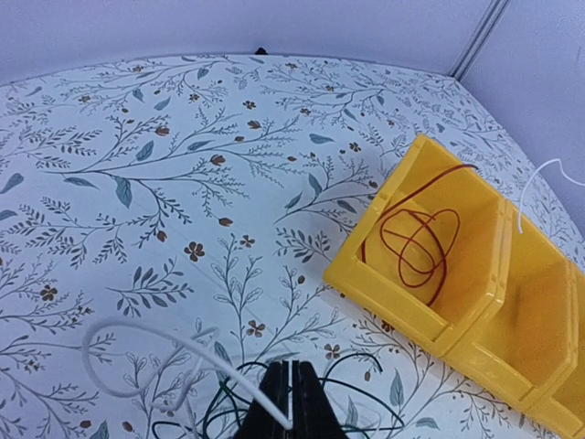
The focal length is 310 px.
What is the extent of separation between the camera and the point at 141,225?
24.4cm

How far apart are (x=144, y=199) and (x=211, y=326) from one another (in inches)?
5.02

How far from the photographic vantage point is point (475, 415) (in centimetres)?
21.3

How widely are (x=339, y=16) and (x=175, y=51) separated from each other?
0.298m

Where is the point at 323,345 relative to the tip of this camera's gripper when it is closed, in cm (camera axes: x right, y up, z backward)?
(2.6, -4.9, -13.3)

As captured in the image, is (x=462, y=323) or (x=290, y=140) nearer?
(x=462, y=323)

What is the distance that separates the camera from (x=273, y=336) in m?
0.222

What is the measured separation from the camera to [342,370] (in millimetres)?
218

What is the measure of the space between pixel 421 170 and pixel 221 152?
212 millimetres

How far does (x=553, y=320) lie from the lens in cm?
22.5

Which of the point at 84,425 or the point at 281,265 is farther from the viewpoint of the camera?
the point at 281,265

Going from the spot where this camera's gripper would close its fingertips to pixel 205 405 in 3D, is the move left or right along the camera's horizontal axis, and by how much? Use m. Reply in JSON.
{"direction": "left", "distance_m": 0.058}

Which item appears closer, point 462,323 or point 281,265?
point 462,323

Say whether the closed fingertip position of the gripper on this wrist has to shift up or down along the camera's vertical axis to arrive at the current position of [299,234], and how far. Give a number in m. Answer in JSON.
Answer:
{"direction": "up", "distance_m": 0.034}

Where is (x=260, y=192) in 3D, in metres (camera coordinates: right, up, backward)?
(-0.028, 0.022, -0.298)

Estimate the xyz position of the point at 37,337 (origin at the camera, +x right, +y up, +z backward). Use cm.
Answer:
(-18.7, -9.0, -16.6)

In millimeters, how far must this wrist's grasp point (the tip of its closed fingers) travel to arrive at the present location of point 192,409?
132

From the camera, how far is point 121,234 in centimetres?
23.4

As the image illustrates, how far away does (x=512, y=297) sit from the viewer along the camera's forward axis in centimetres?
30.3

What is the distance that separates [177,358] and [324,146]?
275 millimetres

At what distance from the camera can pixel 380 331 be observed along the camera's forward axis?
0.246m

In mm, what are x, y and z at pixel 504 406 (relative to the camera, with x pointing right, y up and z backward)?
(217, -193, -222)

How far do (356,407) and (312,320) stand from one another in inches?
3.11

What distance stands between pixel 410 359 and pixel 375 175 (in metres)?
0.211

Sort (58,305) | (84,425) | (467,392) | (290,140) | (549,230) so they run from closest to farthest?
1. (84,425)
2. (58,305)
3. (467,392)
4. (290,140)
5. (549,230)

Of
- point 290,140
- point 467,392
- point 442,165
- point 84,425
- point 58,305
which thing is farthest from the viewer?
point 290,140

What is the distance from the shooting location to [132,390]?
17.1 centimetres
